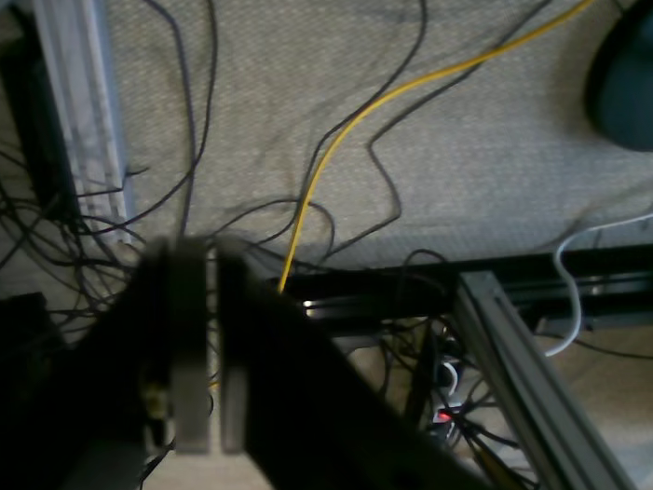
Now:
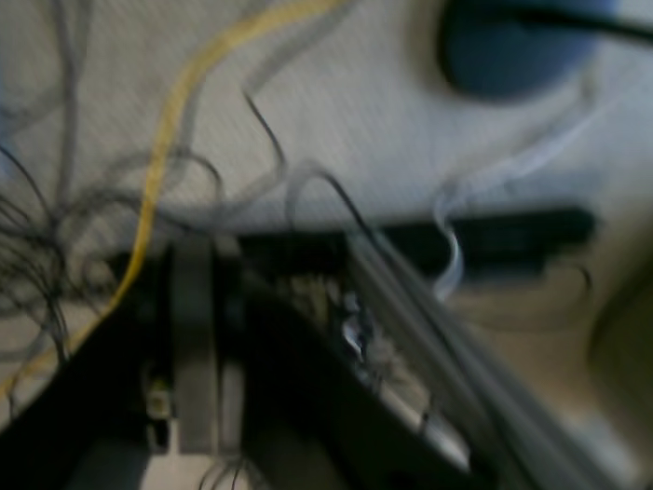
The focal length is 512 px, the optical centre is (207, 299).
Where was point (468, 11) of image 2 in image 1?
[627, 62]
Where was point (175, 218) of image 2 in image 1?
[285, 255]
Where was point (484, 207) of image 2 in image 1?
[611, 241]
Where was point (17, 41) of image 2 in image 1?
[143, 107]
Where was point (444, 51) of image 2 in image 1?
[594, 97]
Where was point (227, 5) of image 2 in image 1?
[357, 63]
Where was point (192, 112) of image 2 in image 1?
[310, 162]
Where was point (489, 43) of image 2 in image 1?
[646, 92]
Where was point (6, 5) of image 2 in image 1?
[134, 76]
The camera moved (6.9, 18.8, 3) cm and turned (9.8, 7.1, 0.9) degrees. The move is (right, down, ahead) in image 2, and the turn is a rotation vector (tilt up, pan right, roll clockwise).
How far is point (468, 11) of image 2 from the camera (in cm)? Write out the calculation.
Match in image 1: (627, 62)
Lens distortion: small
Without the rotation = (627, 62) rotated by (-9.8, -7.1, -0.9) degrees = (508, 171)
Shift in y = 171 - 11 = 160 px
Pixels from centre = 171 - 299 = -128 px
Depth = (focal length · move down - pixels from centre · move ahead) / shift = (512 · 18.8 - (-128) · 3) / 160 = (9625.6 - (-384)) / 160 = 10009.6 / 160 = 62.6 cm
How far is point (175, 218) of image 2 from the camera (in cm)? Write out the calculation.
Match in image 1: (285, 255)
Lens distortion: small
Without the rotation = (285, 255) rotated by (-9.8, -7.1, -0.9) degrees = (221, 342)
Shift in y = 342 - 218 = 124 px
Pixels from centre = 342 - 299 = 43 px
Depth = (focal length · move down - pixels from centre · move ahead) / shift = (512 · 18.8 - 43 · 3) / 124 = (9625.6 - 129) / 124 = 9496.6 / 124 = 76.6 cm
